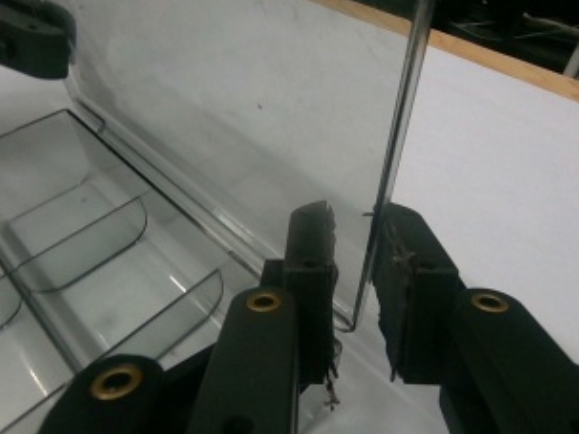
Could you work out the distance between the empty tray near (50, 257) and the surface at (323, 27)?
15.7 cm
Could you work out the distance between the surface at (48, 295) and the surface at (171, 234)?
5.8 cm
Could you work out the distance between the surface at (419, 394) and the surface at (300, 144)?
11.4 cm
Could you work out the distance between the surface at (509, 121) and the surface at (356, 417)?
22.4 cm
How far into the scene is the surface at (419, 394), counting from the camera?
15.6 cm
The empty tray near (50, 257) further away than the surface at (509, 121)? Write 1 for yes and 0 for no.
0
